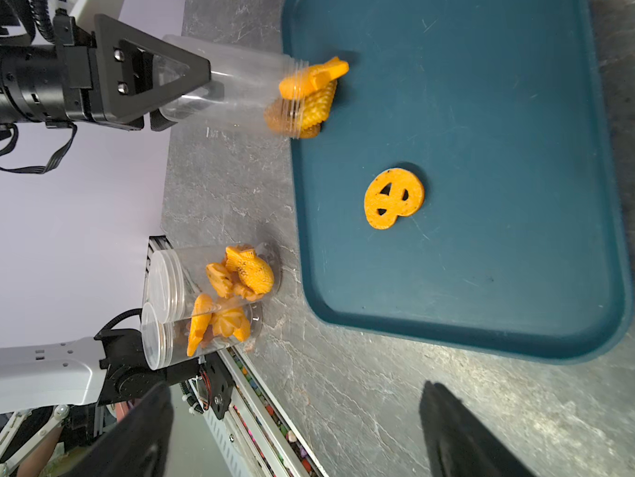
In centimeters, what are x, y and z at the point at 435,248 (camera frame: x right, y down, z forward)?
(8.0, 0.6, 22.1)

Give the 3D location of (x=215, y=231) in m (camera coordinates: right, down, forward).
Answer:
(-0.155, -0.011, 0.462)

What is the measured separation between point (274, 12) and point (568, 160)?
1.031ft

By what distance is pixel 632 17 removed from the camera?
15.1 centimetres

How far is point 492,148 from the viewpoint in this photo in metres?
0.193

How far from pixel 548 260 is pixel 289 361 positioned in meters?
0.256

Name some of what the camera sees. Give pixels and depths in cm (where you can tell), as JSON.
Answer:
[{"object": "clear jar", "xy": [246, 85]}, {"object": "pretzel cookie", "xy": [394, 197], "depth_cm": 23.3}]

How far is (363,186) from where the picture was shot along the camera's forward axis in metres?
0.260

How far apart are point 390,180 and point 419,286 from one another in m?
0.074

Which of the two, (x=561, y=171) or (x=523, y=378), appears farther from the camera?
(x=523, y=378)

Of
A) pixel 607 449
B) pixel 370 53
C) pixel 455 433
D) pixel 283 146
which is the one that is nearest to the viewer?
pixel 455 433

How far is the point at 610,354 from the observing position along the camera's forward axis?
0.544 feet

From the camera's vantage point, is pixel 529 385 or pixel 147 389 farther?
pixel 147 389

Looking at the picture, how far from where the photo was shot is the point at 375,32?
0.246 m

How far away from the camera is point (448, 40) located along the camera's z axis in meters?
0.208

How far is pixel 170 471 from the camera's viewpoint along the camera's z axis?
0.636 meters

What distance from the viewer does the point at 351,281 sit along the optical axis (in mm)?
274

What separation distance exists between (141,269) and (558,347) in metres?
0.726
